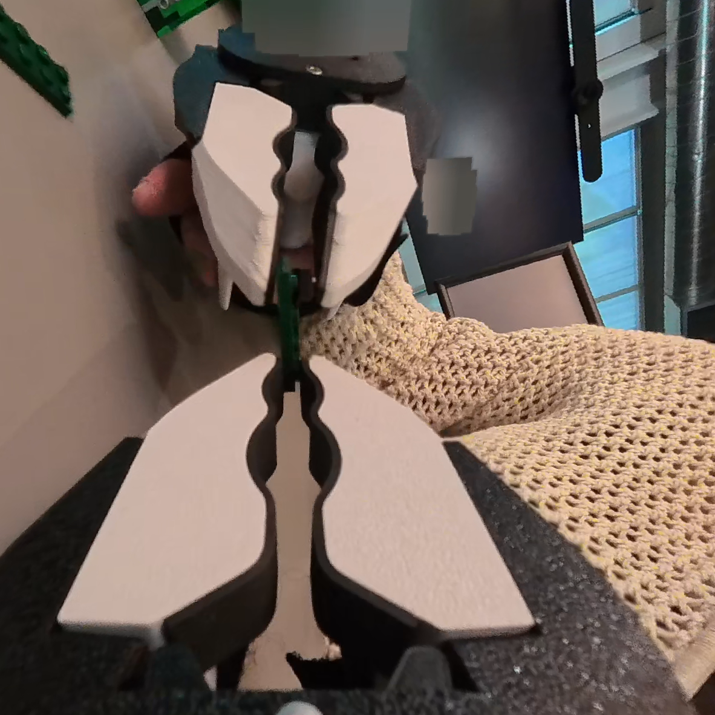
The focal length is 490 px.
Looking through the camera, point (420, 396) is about 36.5 centimeters away.
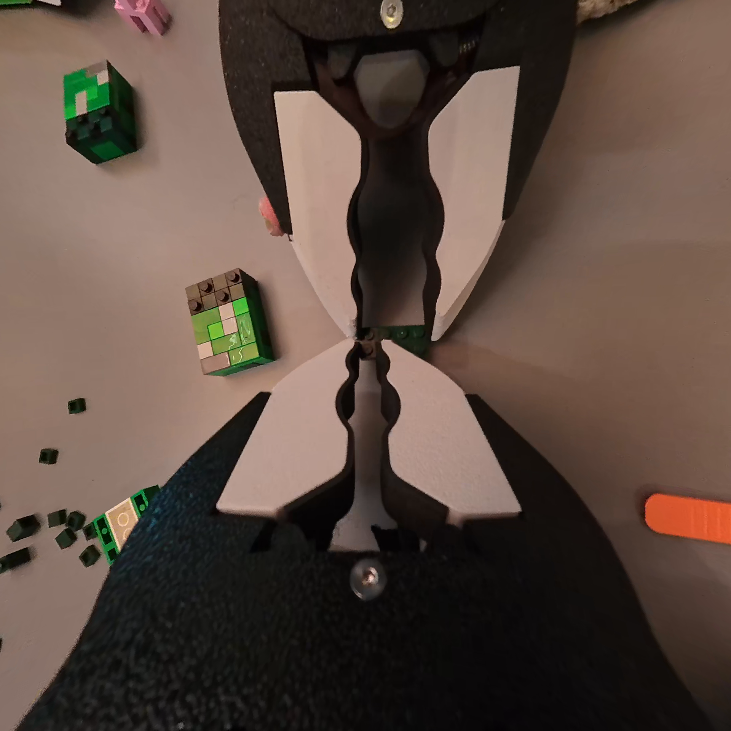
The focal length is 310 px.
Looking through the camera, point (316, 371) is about 10.6 centimeters away.
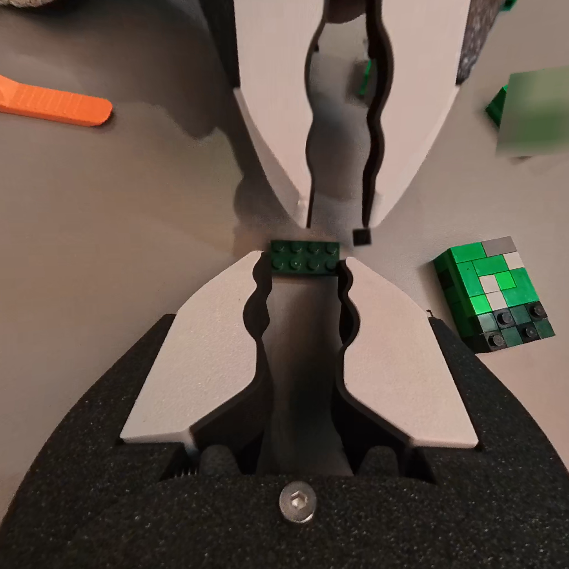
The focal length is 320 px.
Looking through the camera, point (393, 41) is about 9.4 centimeters away.
